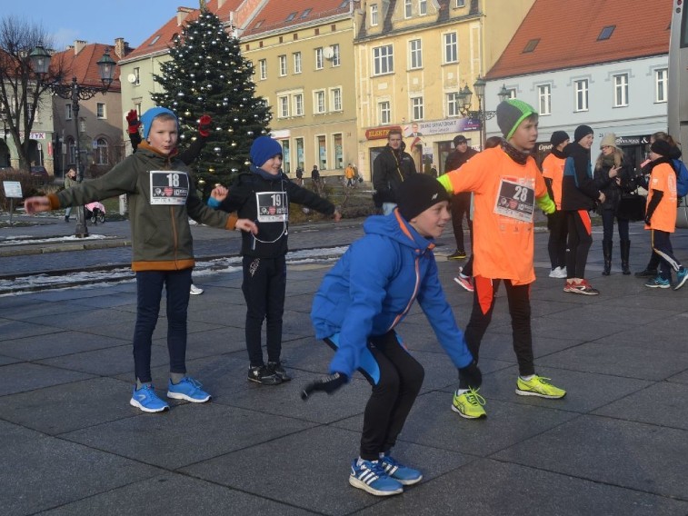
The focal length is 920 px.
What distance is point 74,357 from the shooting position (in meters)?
7.75

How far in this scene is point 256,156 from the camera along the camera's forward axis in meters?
6.74

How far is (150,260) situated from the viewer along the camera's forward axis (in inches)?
236

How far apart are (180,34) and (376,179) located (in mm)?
22534

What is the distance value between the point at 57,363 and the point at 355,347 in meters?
4.29

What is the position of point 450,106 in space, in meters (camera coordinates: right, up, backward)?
(6.81, 9.69, -59.06)

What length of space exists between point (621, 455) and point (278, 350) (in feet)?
9.23

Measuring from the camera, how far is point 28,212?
18.0 ft

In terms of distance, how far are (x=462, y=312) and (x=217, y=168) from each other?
21014 mm

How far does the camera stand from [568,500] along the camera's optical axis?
4048 millimetres

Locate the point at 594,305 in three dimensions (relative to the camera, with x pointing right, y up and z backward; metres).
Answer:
(2.68, -0.51, -9.84)

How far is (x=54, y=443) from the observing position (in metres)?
5.21

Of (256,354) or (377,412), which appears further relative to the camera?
(256,354)

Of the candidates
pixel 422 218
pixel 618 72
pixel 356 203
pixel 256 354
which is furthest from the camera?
pixel 618 72

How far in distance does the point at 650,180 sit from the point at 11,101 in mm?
72605

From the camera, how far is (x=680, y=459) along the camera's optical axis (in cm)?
459

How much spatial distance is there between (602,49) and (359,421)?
48.8m

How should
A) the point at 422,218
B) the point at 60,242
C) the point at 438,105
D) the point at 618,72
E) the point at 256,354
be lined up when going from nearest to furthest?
the point at 422,218 → the point at 256,354 → the point at 60,242 → the point at 618,72 → the point at 438,105

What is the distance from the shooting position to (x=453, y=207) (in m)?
14.0

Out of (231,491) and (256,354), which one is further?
(256,354)

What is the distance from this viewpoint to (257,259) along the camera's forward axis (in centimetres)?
667

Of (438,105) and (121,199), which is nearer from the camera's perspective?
(121,199)

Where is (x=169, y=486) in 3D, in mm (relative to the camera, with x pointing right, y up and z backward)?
(-827, -1084, -4396)
